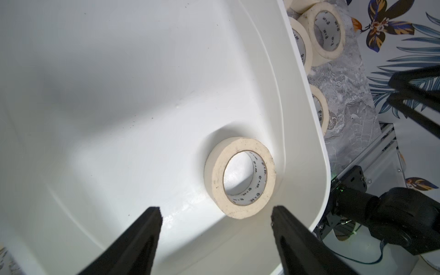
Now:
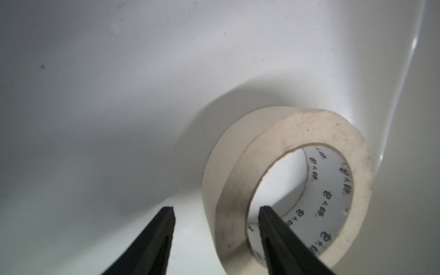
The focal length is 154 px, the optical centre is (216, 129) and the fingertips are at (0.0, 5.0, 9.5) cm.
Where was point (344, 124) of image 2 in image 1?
[259, 143]
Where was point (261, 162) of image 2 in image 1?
[228, 155]
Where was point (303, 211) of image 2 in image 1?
[251, 188]
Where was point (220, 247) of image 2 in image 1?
[212, 188]
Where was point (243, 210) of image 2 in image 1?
[222, 173]
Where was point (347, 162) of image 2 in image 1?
[263, 159]
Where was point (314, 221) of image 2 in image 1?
[254, 190]
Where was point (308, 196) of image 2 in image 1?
[253, 180]
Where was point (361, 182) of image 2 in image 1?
[270, 168]
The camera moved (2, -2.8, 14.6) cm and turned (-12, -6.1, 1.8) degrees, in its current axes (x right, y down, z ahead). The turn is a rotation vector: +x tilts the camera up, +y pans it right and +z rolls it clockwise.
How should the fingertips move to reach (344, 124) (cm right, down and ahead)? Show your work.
In image 1: (259, 143)
Lens distortion: small
Corrected for the turn = (259, 143) rotated by (12, 6.1, -1.8) degrees = (277, 109)
Shift in x = 277 - 344 = -67 px
Pixels from centre = 277 - 216 = 61 px
Depth = (focal length * move right - pixels from centre * move ahead) / shift = (154 * 2 - 61 * 14.6) / (-67) = (308 - 890.6) / (-67) = -582.6 / (-67) = 8.7 cm
Right of the camera = (x - centre x) * depth / focal length = (344 - 216) * 8.7 / 154 = 7.2 cm
Down from the camera = (y - centre y) * depth / focal length = (124 - 129) * 8.7 / 154 = -0.3 cm
Offset = (right, down, depth) - fingertips = (7.2, -0.3, 8.7) - (0.0, 5.0, 9.5) = (7.2, -5.3, -0.8) cm
Between the fingers? no
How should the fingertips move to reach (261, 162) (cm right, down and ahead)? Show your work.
In image 1: (228, 155)
Lens distortion: small, but non-square pixels can throw off triangulation
Depth by eye ~ 7.6 cm
Right of the camera = (x - centre x) * depth / focal length = (261 - 216) * 7.6 / 154 = 2.2 cm
Down from the camera = (y - centre y) * depth / focal length = (162 - 129) * 7.6 / 154 = 1.6 cm
Offset = (right, down, depth) - fingertips = (2.2, 1.6, 7.6) - (0.0, 5.0, 9.5) = (2.2, -3.4, -1.9) cm
Between the fingers? no
